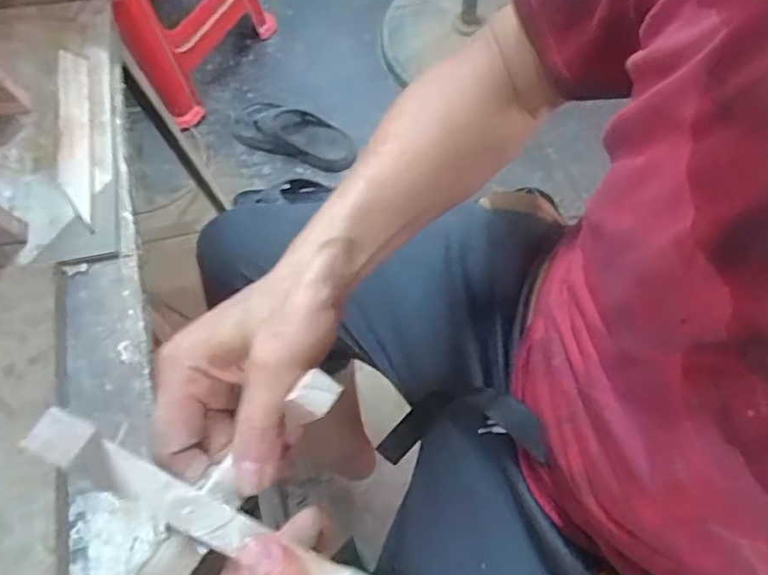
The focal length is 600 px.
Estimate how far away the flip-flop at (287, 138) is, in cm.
134.3
